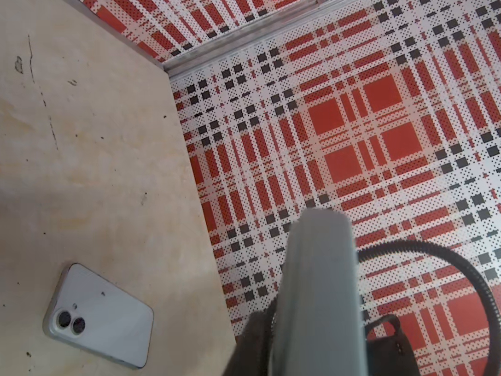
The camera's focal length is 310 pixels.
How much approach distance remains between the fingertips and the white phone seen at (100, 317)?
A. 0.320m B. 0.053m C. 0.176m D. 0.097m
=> C
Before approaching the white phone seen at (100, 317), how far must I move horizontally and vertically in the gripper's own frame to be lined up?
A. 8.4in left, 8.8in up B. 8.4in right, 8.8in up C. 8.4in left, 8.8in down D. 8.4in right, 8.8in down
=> C
